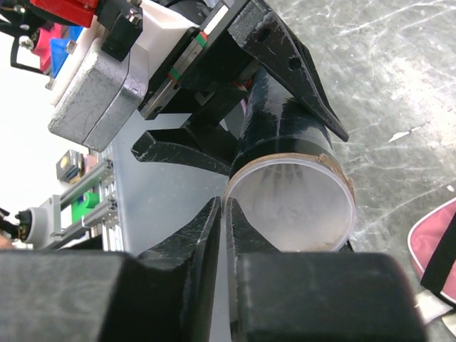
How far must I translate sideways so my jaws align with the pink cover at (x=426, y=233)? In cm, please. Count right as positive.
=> 21.4
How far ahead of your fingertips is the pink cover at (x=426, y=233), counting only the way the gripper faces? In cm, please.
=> 6.0
